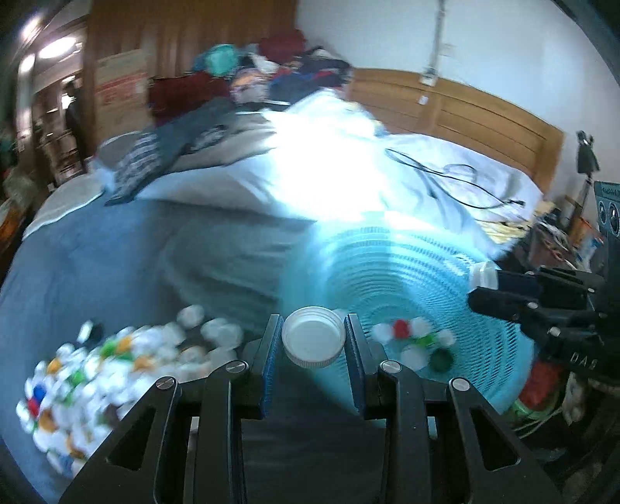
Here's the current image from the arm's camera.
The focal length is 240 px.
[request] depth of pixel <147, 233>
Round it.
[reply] Its depth is about 47 cm.
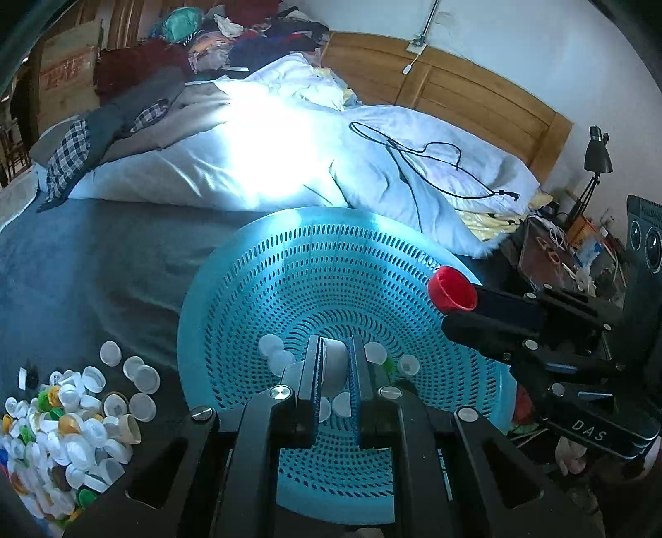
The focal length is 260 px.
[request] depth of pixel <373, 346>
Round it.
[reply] Its depth is about 31 cm.
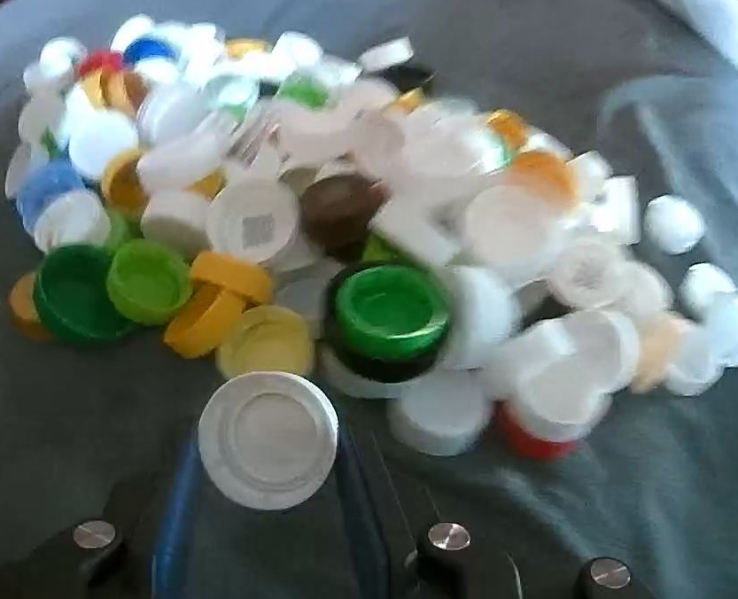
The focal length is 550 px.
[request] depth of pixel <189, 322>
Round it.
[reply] Its depth is about 17 cm.
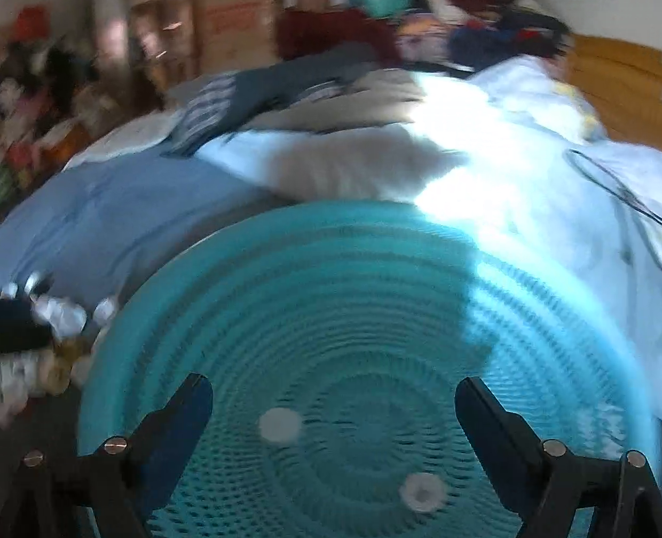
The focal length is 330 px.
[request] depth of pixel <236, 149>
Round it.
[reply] Its depth is about 66 cm.
